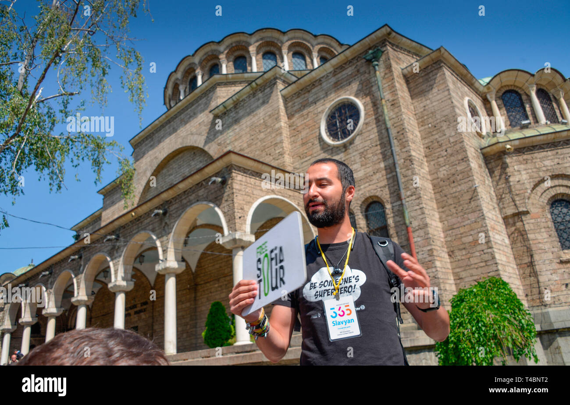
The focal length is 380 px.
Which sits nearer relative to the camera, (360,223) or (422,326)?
(422,326)

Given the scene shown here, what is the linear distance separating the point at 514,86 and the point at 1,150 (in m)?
16.7

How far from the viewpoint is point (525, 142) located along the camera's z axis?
11.9 metres

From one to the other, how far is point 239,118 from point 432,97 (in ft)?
26.0

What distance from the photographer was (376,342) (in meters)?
1.65

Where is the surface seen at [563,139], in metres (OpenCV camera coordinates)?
(8.54, -1.94, 11.80)

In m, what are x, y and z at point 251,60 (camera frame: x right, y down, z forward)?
(-1.76, -7.59, 20.48)

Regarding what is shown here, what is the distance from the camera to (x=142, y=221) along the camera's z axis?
1373cm

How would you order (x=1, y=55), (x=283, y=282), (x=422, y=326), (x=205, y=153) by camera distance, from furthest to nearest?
(x=205, y=153) → (x=1, y=55) → (x=422, y=326) → (x=283, y=282)

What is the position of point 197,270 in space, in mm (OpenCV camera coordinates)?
(-3875, 3030, 17031)

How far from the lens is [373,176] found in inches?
470

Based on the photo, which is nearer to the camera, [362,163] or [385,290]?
[385,290]

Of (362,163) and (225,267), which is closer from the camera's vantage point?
(362,163)

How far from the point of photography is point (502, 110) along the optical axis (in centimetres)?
1460

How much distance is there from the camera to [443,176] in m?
11.4

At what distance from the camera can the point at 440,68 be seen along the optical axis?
12.1 meters

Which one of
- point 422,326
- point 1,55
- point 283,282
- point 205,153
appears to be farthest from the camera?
point 205,153

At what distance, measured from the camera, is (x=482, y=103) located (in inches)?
566

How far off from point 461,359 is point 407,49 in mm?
10532

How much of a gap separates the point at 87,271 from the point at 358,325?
16441 mm

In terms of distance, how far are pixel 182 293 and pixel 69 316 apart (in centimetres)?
1586

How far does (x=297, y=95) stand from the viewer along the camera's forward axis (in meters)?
14.8

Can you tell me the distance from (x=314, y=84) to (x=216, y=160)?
17.8 ft
